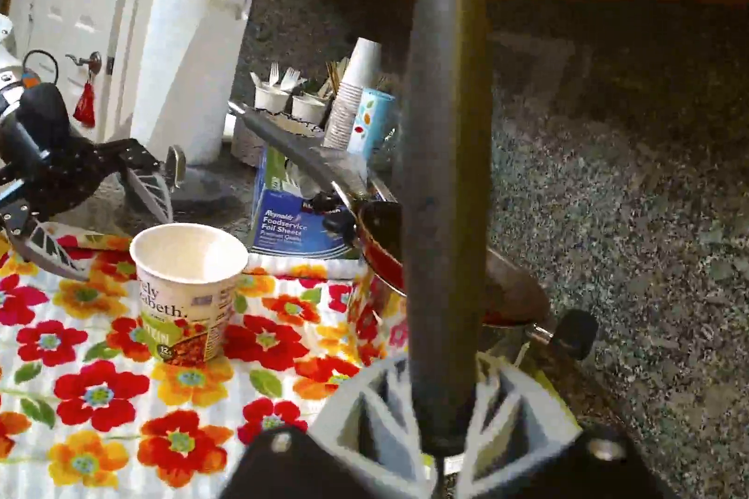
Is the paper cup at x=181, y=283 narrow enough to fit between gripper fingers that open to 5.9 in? Yes.
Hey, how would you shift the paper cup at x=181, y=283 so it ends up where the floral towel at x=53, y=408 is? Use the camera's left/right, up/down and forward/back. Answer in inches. Left by 3.1 in, down by 3.3 in, back by 1.9 in.
